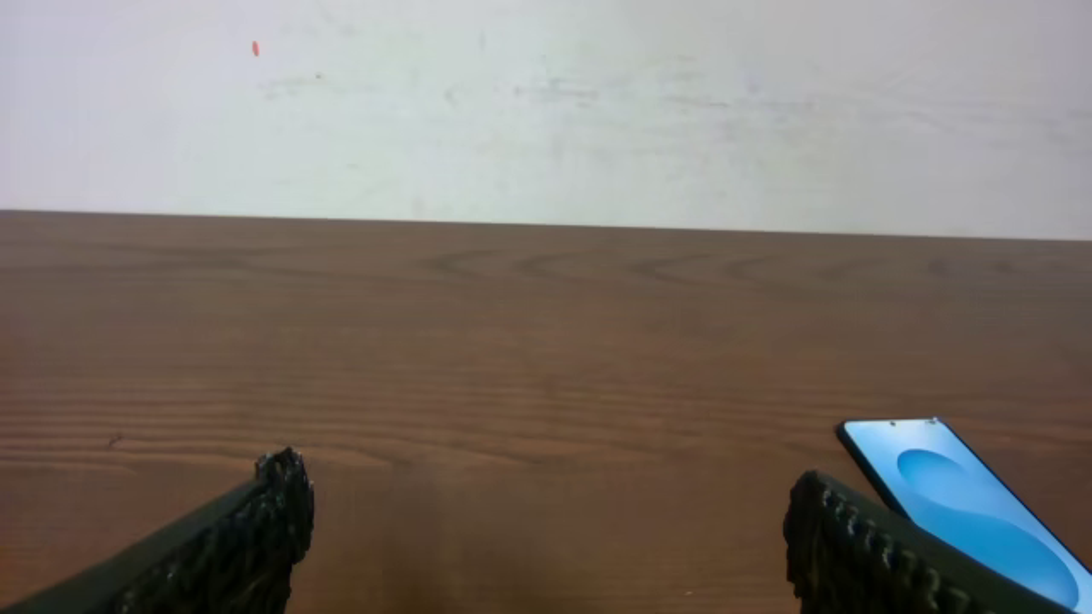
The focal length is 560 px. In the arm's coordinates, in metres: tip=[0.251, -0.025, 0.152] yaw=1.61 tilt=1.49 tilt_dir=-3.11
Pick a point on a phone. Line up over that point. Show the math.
Phone: at (934, 483)
Spot straight below the gripper: below the picture
Error right in the picture ≈ 0.237 m
Error up in the picture ≈ 0.158 m
Picture right, in the arm's axes = (cos(yaw), sin(yaw)) = (cos(1.61), sin(1.61)) = (-0.039, 0.999)
Picture up, in the arm's axes = (-sin(yaw), cos(yaw)) = (-0.999, -0.039)
Move = error right × picture right + error up × picture up = 0.237 × (-0.039, 0.999) + 0.158 × (-0.999, -0.039) = (-0.167, 0.231) m
Goal = tip + move = (0.251, -0.025) + (-0.167, 0.231) = (0.084, 0.206) m
Distance to move = √((-0.167)² + 0.231²) = 0.285 m
Lined up to begin with (within 0.02 m)? 0.285 ≥ 0.02, so no
